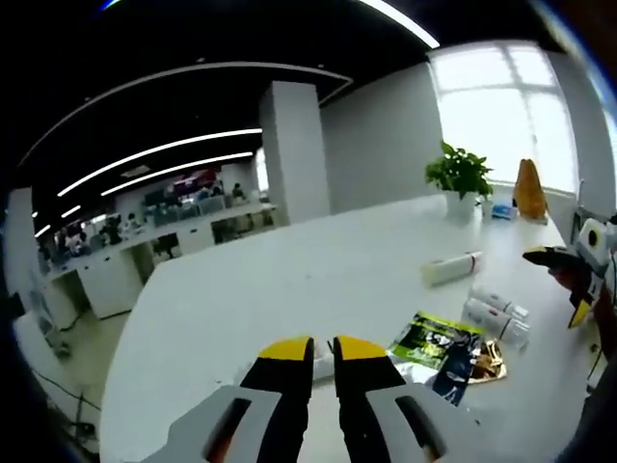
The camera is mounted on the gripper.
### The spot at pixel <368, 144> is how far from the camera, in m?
2.99 metres

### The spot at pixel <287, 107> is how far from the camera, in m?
2.49 metres

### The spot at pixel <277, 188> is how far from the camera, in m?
2.93 metres

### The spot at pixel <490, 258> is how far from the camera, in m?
0.41 metres

